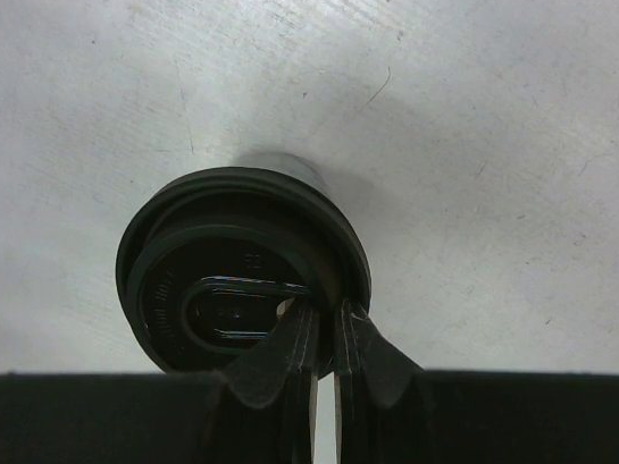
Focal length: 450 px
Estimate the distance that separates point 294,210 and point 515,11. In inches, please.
5.9 in
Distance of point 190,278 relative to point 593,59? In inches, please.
8.2 in
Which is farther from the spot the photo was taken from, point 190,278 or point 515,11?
point 515,11
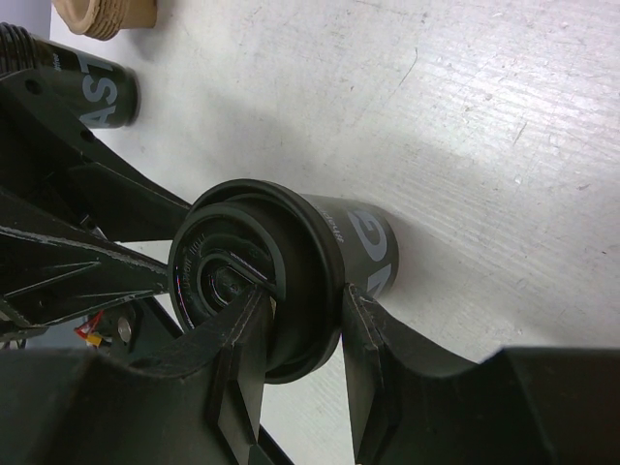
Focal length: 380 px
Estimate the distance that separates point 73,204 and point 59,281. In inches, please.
2.0 in
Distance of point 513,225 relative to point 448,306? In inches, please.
2.2 in
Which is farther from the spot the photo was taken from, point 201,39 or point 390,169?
point 201,39
